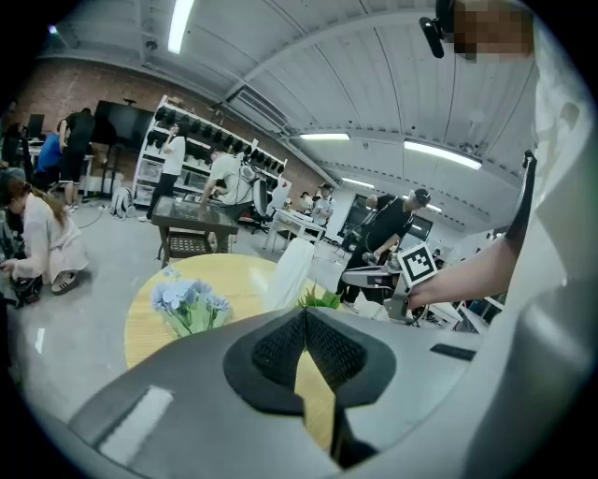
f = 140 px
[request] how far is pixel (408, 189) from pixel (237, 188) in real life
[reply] Roughly 435 centimeters.
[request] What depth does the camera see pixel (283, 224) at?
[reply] Roughly 232 centimeters.
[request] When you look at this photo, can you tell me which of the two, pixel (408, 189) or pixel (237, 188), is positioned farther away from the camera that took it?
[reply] Pixel (408, 189).
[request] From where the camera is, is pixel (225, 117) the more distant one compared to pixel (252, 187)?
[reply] Yes.
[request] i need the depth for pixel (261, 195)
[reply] Roughly 163 centimeters.
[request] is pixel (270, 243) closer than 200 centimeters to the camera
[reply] No.
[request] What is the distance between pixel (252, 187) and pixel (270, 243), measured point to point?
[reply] Roughly 136 centimeters.
